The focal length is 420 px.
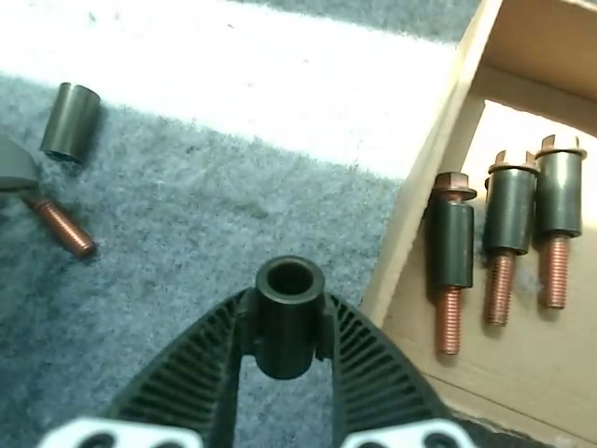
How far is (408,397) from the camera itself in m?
0.08

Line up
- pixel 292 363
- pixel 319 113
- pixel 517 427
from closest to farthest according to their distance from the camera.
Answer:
pixel 292 363 < pixel 517 427 < pixel 319 113

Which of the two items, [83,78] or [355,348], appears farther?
[83,78]

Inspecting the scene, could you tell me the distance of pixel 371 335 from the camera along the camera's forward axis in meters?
0.10

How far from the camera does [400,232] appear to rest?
5.66 inches

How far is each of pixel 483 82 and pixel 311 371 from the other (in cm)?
15.8

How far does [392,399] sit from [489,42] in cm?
17.2

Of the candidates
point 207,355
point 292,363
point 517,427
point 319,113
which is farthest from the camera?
point 319,113

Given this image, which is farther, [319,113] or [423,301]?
[319,113]

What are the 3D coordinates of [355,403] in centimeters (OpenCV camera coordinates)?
(0.9, 3.6, 8.4)

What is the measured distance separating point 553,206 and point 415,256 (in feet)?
0.20

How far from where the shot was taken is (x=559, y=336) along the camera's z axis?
181 millimetres

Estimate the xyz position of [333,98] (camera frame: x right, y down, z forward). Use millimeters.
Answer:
(12, -61, 206)

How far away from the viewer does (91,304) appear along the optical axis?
0.19 metres

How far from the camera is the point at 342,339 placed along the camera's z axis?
0.347 ft

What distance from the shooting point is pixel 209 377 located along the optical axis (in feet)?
0.29

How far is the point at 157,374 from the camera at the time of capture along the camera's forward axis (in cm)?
8.7

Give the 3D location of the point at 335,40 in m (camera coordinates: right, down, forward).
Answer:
(0.013, -0.092, 0.212)

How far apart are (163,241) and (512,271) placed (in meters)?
0.15

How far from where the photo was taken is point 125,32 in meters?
0.21

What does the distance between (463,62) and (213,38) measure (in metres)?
0.12

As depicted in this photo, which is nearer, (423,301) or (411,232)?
(411,232)

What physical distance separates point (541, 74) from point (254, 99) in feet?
0.45
